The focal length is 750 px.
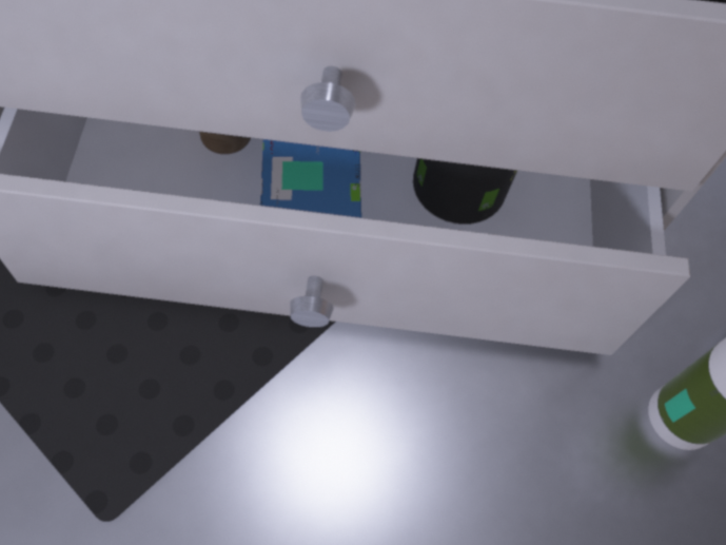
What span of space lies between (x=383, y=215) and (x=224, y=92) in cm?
20.0

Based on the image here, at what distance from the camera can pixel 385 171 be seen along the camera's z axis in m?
0.59

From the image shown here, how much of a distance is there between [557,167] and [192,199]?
21.0cm

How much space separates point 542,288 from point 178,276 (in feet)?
0.77

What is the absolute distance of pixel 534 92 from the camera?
0.38 metres

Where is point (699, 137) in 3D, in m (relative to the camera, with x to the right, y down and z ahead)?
(0.177, -0.071, 0.398)

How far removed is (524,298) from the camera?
18.56 inches

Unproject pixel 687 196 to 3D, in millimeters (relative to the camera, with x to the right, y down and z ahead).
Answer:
(199, -46, 464)

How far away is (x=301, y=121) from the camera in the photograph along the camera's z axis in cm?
41.8

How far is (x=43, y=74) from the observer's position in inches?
15.91

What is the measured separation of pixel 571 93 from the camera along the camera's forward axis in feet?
1.24

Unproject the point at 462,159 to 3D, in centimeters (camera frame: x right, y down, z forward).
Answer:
(5.7, -6.5, 43.4)

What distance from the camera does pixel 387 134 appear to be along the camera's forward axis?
0.42 metres

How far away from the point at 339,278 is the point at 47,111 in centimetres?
19.9

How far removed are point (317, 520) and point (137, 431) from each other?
0.13 m

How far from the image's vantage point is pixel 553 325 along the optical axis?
50.1cm

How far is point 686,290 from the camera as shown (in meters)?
0.58

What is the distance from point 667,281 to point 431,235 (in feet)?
0.46
